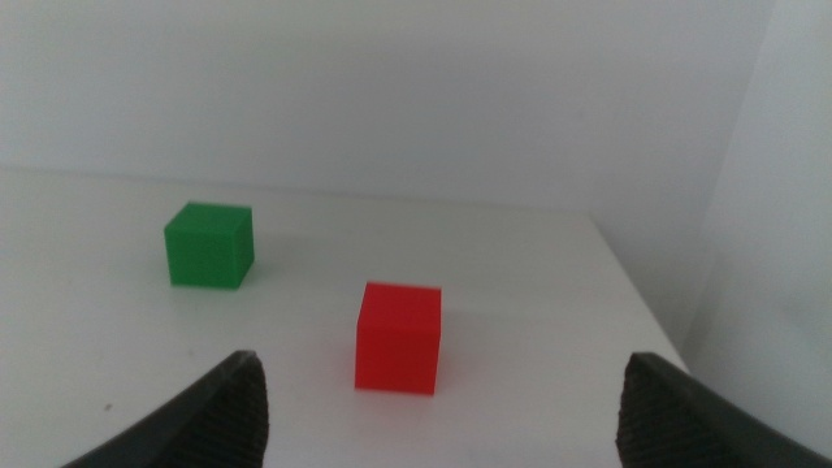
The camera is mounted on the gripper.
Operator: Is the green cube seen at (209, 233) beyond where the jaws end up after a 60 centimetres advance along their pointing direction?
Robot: no
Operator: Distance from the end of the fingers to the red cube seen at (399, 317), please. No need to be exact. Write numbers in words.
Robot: twenty-four centimetres
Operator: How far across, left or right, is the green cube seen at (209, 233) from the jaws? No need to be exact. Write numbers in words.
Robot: left sixteen centimetres
